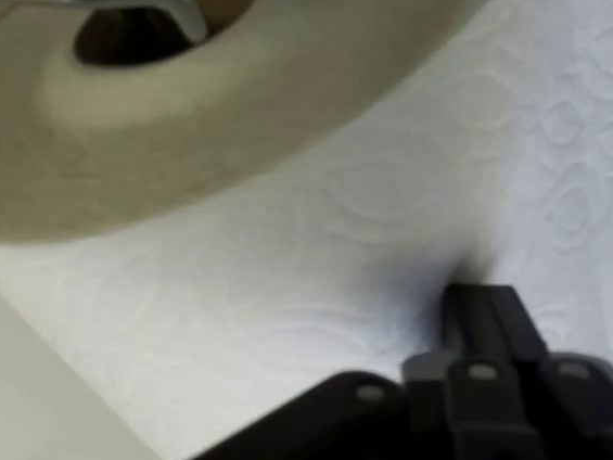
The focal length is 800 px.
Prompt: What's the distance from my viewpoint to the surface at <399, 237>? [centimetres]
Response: 15.5 cm

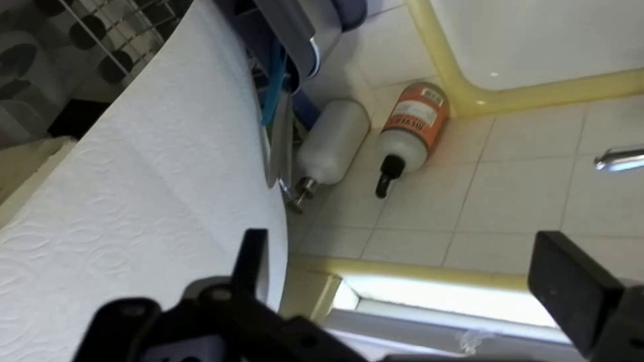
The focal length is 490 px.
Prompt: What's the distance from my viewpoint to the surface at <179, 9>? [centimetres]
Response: 70.4 cm

